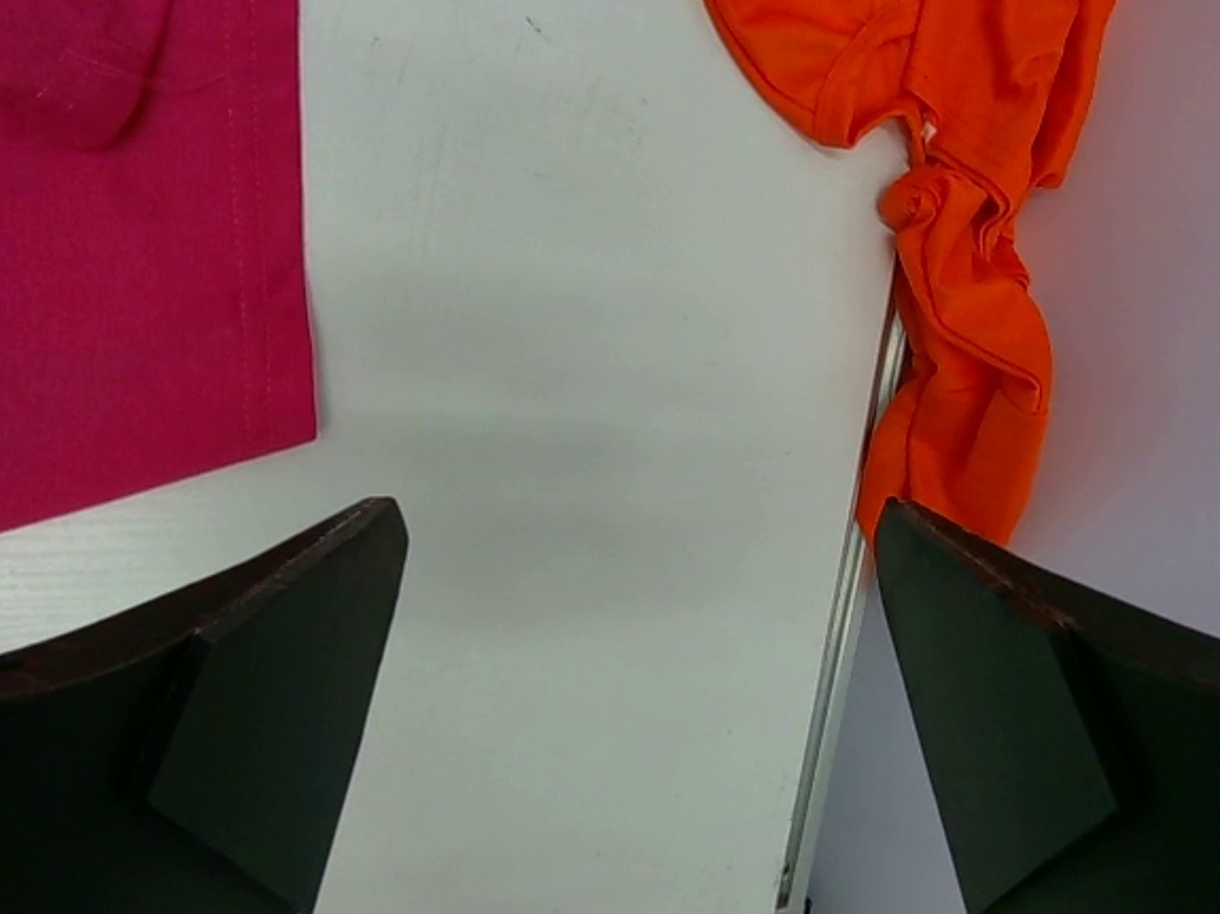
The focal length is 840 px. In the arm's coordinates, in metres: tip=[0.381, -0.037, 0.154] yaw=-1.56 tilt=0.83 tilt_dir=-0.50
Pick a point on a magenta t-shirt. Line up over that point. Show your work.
Magenta t-shirt: at (111, 215)
Going straight down, the gripper lands at: (429, 404)
Error right in the picture ~ -0.087 m
Error up in the picture ~ 0.061 m
Picture right, in the arm's axes = (cos(yaw), sin(yaw)) = (cos(-1.56), sin(-1.56)) = (0.011, -1.000)
Picture up, in the arm's axes = (-sin(yaw), cos(yaw)) = (1.000, 0.011)
Move = error right * picture right + error up * picture up = -0.087 * (0.011, -1.000) + 0.061 * (1.000, 0.011) = (0.060, 0.088) m
Target = tip + move = (0.381, -0.037) + (0.060, 0.088) = (0.441, 0.051) m
Distance to move = sqrt(0.060**2 + 0.088**2) = 0.107 m
Lined up to begin with (within 0.02 m)? 0.107 >= 0.02, so no
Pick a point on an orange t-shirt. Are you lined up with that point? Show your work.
Orange t-shirt: at (917, 24)
Going straight down, the gripper lands at: (429, 404)
Error right in the picture ~ 0.207 m
Error up in the picture ~ 0.144 m
Picture right, in the arm's axes = (cos(yaw), sin(yaw)) = (cos(-1.56), sin(-1.56)) = (0.011, -1.000)
Picture up, in the arm's axes = (-sin(yaw), cos(yaw)) = (1.000, 0.011)
Move = error right * picture right + error up * picture up = 0.207 * (0.011, -1.000) + 0.144 * (1.000, 0.011) = (0.146, -0.205) m
Target = tip + move = (0.381, -0.037) + (0.146, -0.205) = (0.527, -0.242) m
Distance to move = sqrt(0.146**2 + (-0.205)**2) = 0.252 m
Lined up (within 0.02 m)? 0.252 >= 0.02, so no
